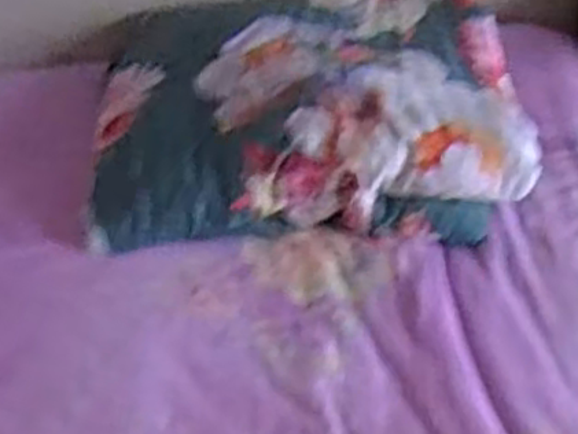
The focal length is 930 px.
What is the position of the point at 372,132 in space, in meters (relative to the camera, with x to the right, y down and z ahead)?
(0.098, -0.099, 1.084)

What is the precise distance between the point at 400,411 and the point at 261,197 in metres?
0.33

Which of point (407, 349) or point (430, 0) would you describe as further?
point (430, 0)

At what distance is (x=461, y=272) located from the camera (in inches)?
40.72

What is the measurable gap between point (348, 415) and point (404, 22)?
60.4 cm

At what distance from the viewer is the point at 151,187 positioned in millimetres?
1168

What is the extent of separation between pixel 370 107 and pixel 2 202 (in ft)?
1.68

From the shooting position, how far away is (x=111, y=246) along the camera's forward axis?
113.4 centimetres

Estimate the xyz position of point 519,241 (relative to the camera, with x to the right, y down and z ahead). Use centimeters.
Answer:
(26.9, 2.8, 107.1)

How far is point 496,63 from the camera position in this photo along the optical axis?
1.22 metres

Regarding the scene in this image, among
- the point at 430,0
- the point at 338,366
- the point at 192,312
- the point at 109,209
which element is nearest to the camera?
the point at 338,366

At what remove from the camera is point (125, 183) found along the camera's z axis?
46.35 inches

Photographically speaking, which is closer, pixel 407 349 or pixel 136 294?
pixel 407 349

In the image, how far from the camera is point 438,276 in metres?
1.03

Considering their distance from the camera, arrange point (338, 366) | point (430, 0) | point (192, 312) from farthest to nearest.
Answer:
1. point (430, 0)
2. point (192, 312)
3. point (338, 366)

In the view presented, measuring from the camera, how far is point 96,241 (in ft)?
3.75

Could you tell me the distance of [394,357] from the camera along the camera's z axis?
94.8 cm

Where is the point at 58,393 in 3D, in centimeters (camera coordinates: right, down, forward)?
(-23.5, 18.0, 95.0)

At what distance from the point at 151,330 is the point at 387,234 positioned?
0.967 feet

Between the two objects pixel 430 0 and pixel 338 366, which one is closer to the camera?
pixel 338 366

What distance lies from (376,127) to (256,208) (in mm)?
174

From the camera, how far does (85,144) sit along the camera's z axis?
4.196ft

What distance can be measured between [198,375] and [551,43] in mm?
737
